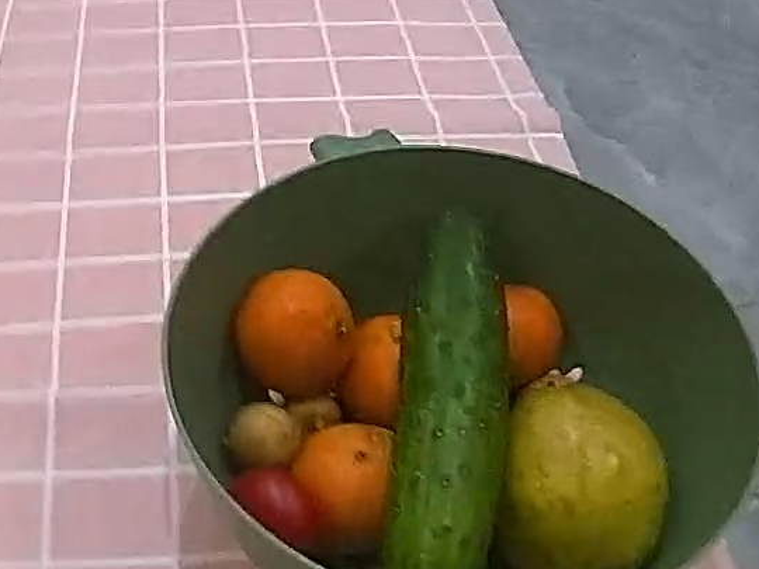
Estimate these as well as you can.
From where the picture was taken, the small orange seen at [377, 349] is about 37.6cm away.
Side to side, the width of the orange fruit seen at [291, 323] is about 4.1cm.
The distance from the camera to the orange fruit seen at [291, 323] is 36.2cm.
